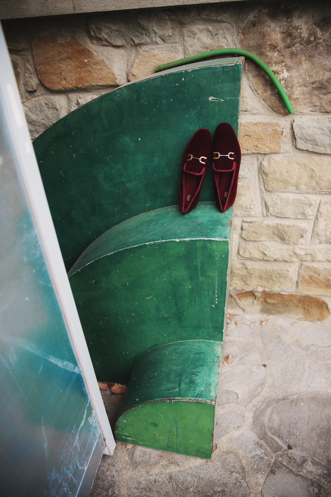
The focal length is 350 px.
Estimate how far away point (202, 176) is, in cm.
104.7
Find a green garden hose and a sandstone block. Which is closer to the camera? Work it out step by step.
Green garden hose: pixel (233, 53), depth ≈ 107.4 cm
Sandstone block: pixel (70, 64), depth ≈ 119.6 cm
Comparison: 107.4 < 119.6
Closer: green garden hose
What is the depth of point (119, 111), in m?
1.03
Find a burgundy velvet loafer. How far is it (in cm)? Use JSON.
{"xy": [225, 165], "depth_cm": 106.7}
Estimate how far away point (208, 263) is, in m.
0.91
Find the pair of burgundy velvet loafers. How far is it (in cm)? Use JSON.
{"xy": [220, 167], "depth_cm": 106.6}
